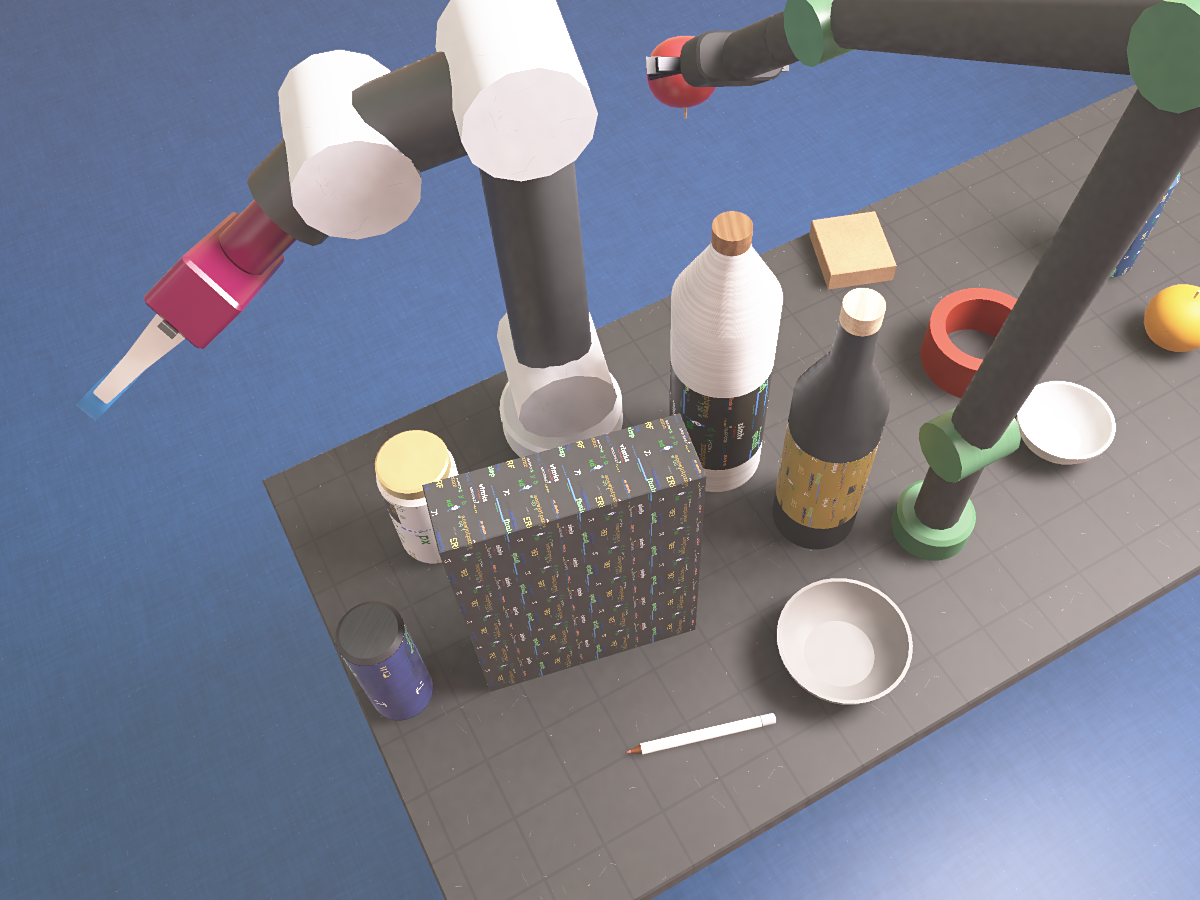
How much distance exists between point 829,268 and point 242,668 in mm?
1228

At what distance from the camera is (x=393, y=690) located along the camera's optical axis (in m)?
0.87

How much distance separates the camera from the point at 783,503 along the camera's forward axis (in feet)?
3.18

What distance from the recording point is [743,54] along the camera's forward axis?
0.91 meters

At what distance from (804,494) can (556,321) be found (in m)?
0.26

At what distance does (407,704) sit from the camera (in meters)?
0.90

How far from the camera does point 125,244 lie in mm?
2385

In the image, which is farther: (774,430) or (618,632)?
(774,430)

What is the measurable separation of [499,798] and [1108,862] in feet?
3.78

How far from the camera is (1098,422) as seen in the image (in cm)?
103.6

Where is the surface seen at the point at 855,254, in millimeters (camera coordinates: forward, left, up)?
(1157, -271, 207)

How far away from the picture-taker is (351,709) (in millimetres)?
1796

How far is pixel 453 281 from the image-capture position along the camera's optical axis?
7.496 feet

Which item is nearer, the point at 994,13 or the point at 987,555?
the point at 994,13

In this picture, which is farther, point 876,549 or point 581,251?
point 876,549

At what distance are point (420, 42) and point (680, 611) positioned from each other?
2.19m

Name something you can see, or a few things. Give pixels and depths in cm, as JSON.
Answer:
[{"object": "can", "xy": [384, 659], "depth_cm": 82.2}]

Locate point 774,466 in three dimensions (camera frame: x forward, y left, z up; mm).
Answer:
(1049, -168, -16)
